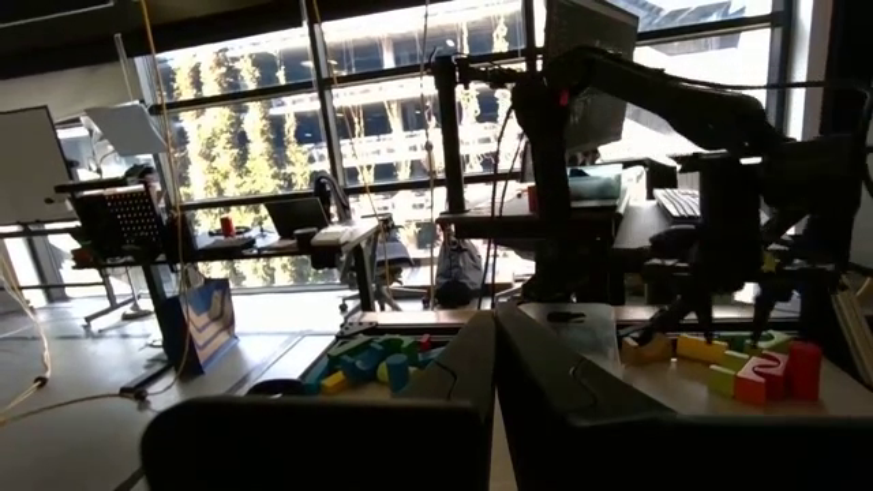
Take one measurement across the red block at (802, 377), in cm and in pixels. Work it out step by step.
Actual size ~ 6.7 cm
Edges: (801, 398), (806, 342)
Apparent size = sqrt((806 - 801)**2 + (398 - 342)**2) = 56 px
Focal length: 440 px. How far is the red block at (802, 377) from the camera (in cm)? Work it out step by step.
Depth = focal length * actual size / apparent size = 440 * 6.7 / 56 = 52.6 cm
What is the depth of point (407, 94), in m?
3.238
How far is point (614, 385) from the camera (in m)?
0.064
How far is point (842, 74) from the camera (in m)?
0.521
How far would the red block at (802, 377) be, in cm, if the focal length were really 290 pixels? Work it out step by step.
Depth = focal length * actual size / apparent size = 290 * 6.7 / 56 = 34.7 cm
